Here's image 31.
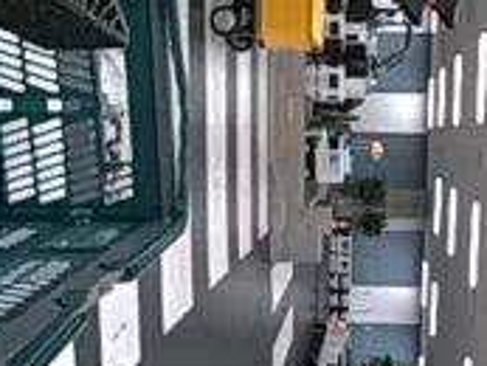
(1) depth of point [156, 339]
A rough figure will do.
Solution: 3.2 meters.
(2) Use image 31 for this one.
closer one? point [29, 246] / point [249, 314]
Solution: Point [29, 246].
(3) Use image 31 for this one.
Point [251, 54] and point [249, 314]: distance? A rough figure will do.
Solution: 2.3 meters.
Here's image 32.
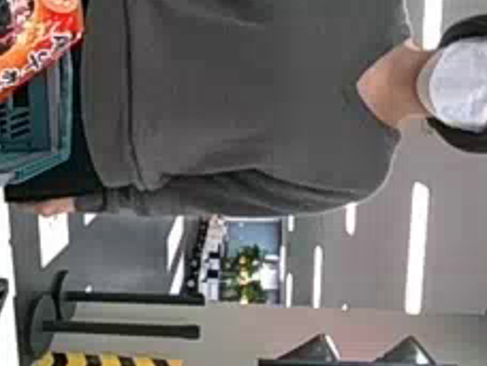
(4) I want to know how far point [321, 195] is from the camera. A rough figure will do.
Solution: 0.9 meters.
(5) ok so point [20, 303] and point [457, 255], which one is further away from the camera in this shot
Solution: Point [457, 255].
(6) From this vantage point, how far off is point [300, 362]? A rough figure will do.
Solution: 1.8 meters.
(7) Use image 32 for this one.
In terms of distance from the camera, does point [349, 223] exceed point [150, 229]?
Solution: Yes.
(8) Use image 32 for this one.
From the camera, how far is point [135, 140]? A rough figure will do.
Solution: 0.8 meters.
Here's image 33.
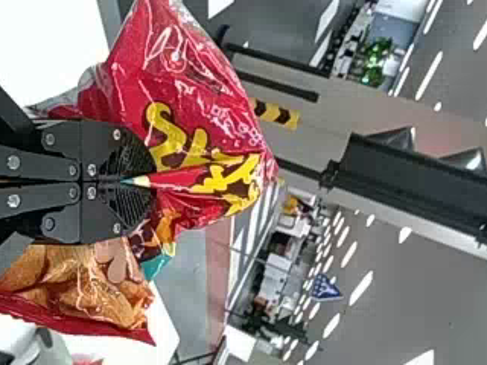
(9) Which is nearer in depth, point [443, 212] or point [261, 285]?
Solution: Point [443, 212].
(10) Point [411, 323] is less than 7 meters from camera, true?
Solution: Yes.
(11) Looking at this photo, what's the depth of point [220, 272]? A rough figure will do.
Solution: 5.8 meters.
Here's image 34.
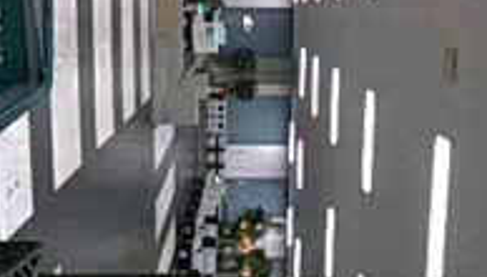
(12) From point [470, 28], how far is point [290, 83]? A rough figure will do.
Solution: 9.3 meters.
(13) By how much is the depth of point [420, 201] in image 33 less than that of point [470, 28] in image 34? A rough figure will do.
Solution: 2.2 meters.
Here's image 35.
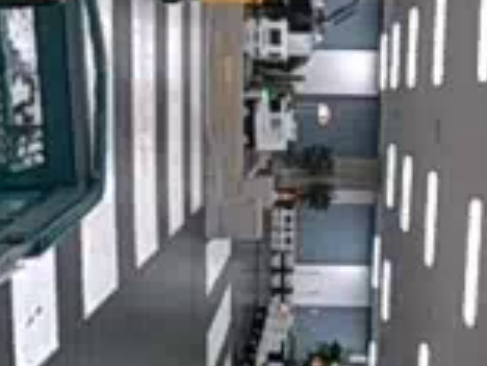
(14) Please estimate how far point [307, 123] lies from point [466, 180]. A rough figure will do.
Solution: 6.6 meters.
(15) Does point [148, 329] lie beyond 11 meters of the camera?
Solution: No.
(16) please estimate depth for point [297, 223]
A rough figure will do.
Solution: 13.3 meters.
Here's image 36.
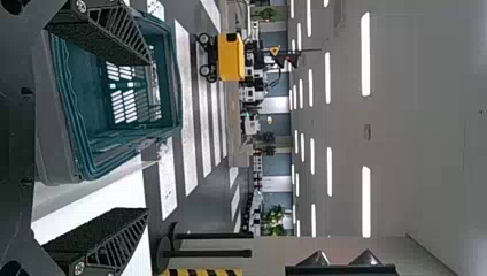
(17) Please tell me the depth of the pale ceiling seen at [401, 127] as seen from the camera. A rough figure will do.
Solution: 3.0 meters.
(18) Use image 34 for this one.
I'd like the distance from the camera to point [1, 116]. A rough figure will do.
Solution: 0.4 meters.
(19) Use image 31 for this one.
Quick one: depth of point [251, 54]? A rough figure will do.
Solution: 5.5 meters.
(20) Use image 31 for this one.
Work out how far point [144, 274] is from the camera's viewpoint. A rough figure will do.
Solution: 3.0 meters.
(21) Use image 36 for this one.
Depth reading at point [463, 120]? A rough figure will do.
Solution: 2.0 meters.
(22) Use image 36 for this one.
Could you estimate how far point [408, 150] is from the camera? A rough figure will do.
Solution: 2.9 meters.
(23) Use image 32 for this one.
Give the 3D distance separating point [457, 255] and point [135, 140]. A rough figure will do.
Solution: 3.4 meters.
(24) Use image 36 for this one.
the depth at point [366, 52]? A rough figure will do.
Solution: 3.8 meters.
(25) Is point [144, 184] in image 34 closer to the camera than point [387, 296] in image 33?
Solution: No.
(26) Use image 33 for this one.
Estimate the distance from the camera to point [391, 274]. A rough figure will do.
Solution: 5.3 meters.
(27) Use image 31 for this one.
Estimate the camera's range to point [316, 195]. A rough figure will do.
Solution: 9.9 meters.
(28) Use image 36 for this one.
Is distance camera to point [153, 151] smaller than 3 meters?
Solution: Yes.
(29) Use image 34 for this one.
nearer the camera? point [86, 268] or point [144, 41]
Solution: Point [86, 268].
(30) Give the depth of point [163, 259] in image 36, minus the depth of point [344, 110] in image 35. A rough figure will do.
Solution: -10.6 meters.
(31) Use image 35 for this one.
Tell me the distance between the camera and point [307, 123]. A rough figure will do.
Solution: 13.2 meters.
